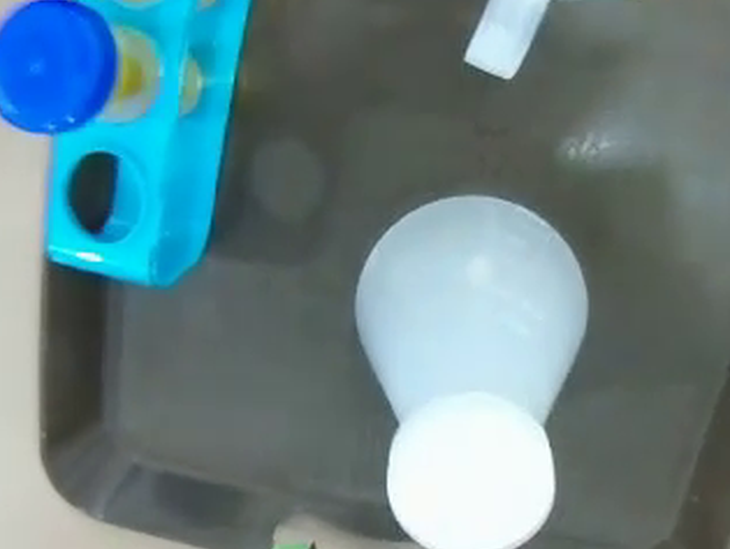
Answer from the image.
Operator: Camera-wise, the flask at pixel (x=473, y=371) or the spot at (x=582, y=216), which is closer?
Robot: flask at pixel (x=473, y=371)
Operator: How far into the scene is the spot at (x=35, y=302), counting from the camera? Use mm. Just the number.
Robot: 343
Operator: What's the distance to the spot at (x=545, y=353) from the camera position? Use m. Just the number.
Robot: 0.231
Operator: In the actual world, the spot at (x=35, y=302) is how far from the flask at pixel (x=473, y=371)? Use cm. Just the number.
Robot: 22.3
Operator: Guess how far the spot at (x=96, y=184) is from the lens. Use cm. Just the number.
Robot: 26.9
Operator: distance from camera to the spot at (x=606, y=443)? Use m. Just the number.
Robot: 0.327
